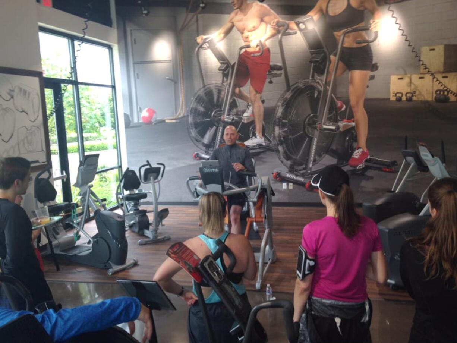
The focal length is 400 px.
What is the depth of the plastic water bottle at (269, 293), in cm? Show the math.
Endpoints: (268, 283), (269, 300)
Physical size ≈ 16.2 cm
Size in pixels = sqrt((269 - 268)^2 + (300 - 283)^2) = 17 px
Depth = focal length * physical size / size in pixels = 400 * 16.2 / 17 = 381.2 cm
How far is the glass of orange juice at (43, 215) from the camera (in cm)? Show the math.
Endpoints: (40, 206), (45, 224)
Physical size ≈ 17.5 cm
Size in pixels = sqrt((45 - 40)^2 + (224 - 206)^2) = 19 px
Depth = focal length * physical size / size in pixels = 400 * 17.5 / 19 = 368.4 cm
